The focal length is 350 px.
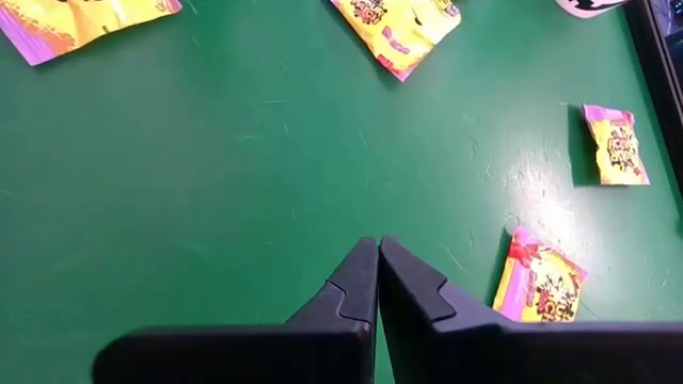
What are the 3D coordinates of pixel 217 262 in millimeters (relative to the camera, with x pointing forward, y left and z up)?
(177, 67, -36)

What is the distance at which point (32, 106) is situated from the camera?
0.156 metres

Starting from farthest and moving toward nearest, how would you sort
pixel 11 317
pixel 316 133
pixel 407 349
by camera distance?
pixel 316 133
pixel 11 317
pixel 407 349

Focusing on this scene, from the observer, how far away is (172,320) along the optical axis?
0.165 meters

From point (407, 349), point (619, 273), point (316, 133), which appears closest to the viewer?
point (407, 349)

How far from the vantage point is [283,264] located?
0.626ft

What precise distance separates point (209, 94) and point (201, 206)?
6.2 cm

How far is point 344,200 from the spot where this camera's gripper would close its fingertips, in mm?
104

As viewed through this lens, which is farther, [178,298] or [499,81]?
[499,81]

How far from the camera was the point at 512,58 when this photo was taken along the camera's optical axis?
0.974ft

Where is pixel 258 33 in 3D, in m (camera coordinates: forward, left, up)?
(0.205, 0.053, 0.095)

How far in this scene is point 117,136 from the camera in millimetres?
168

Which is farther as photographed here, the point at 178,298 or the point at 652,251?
the point at 652,251

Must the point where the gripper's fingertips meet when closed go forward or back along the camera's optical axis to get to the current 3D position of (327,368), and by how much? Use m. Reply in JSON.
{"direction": "back", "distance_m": 0.074}

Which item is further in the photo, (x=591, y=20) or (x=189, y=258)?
(x=591, y=20)

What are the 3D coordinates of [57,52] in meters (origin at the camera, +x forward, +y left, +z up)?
(0.158, 0.134, 0.065)

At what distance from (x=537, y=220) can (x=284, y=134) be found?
21.2 centimetres

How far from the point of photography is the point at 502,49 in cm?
29.3

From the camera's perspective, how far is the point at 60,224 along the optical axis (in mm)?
153

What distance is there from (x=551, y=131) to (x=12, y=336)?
14.67 inches

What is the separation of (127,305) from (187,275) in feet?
0.091

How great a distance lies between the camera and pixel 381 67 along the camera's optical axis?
0.238 metres

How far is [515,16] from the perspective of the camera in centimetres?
30.7

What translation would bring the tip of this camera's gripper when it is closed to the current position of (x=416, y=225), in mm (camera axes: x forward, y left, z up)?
(121, -35, -3)

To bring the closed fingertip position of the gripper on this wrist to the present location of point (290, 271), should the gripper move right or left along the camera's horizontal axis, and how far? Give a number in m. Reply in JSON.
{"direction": "left", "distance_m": 0.042}

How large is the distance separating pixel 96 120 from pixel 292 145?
0.097 m

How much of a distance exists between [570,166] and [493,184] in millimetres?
98
